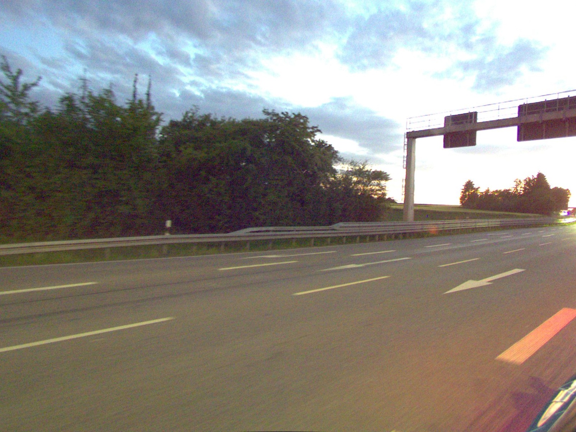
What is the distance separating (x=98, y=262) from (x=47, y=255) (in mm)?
3471

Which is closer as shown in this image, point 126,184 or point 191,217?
point 126,184

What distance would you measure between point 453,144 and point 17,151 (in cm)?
2539

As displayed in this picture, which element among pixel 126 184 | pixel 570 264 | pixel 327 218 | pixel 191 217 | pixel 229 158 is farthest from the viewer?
pixel 327 218

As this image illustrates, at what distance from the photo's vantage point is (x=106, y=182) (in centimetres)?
1559

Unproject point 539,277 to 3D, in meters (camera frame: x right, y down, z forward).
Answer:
(6.08, 1.42, 8.74)

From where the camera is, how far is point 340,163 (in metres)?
25.7

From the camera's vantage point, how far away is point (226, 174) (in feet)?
64.3

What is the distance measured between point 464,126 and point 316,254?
1664cm

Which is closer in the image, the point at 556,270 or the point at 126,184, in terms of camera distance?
the point at 556,270

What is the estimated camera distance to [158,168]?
57.8ft

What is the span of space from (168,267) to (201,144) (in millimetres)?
12857

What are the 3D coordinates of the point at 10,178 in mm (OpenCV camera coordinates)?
(-11115, -1467, 14128)

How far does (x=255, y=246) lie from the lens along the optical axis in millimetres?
18308

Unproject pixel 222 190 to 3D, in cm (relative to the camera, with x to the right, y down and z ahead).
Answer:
(-352, -130, 1915)

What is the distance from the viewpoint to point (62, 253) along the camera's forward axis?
1340 centimetres

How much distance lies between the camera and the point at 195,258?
1223 cm

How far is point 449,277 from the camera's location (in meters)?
8.59

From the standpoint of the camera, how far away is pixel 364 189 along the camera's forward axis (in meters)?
26.9

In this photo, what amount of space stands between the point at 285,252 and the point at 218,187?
638 centimetres

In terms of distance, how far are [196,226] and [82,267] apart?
27.8ft

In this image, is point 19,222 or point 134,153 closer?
point 19,222

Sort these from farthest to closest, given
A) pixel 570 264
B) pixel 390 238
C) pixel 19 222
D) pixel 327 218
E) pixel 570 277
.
pixel 327 218 > pixel 390 238 > pixel 19 222 > pixel 570 264 > pixel 570 277
